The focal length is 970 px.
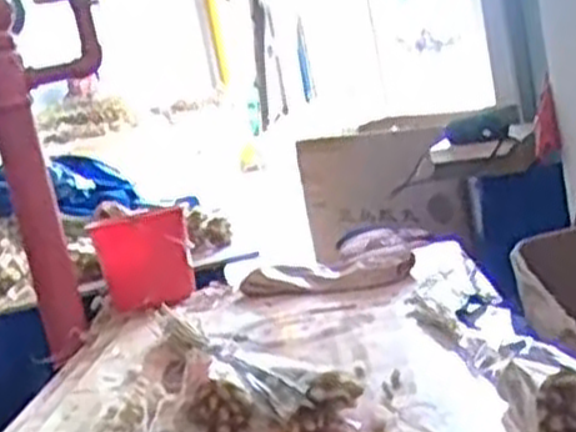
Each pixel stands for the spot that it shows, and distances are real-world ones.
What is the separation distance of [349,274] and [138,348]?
0.43 metres

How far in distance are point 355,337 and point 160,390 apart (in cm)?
32.5

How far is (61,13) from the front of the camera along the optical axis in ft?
6.12

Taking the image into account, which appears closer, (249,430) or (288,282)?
(249,430)

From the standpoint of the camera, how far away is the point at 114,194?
2858 mm

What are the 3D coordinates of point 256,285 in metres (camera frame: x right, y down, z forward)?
(-0.062, 0.139, 1.953)

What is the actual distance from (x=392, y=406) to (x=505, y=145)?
1676mm

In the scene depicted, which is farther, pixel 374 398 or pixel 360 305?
pixel 360 305

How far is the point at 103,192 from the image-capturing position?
2885mm

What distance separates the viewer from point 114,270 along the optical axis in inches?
80.87

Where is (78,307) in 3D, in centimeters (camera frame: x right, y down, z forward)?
(-39.8, 17.4, 187.0)

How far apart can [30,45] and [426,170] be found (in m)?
1.17

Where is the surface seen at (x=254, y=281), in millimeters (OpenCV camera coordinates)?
(-68, 132, 1960)

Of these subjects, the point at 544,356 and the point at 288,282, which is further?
the point at 288,282

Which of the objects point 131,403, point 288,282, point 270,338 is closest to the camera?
point 131,403

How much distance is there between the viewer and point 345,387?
3.556ft

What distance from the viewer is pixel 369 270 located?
179.5 cm

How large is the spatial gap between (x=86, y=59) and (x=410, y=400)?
1.00 m

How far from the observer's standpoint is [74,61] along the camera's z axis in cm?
184.3

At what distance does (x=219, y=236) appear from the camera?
2373 mm

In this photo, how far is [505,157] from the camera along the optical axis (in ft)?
8.97

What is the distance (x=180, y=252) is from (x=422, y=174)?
871 mm

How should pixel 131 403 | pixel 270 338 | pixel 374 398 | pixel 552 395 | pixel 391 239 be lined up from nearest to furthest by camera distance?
1. pixel 552 395
2. pixel 374 398
3. pixel 131 403
4. pixel 270 338
5. pixel 391 239
